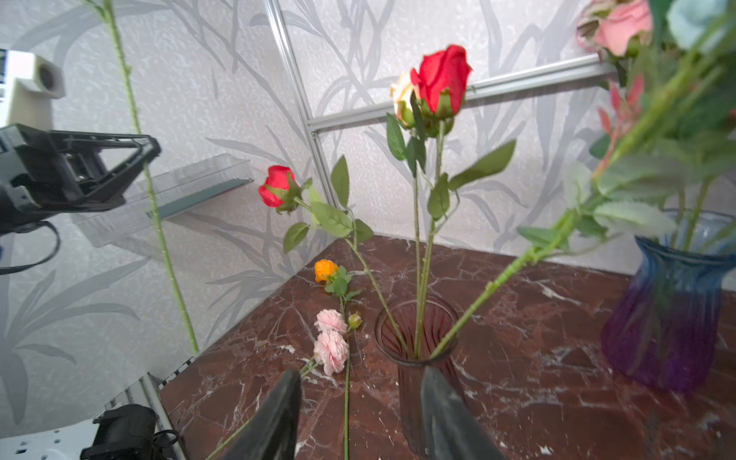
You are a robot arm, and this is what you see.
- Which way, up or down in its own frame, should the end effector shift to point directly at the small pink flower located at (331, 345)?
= down
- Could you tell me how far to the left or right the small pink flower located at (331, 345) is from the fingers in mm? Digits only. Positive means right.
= -46
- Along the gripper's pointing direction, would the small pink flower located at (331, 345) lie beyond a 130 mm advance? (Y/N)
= Y
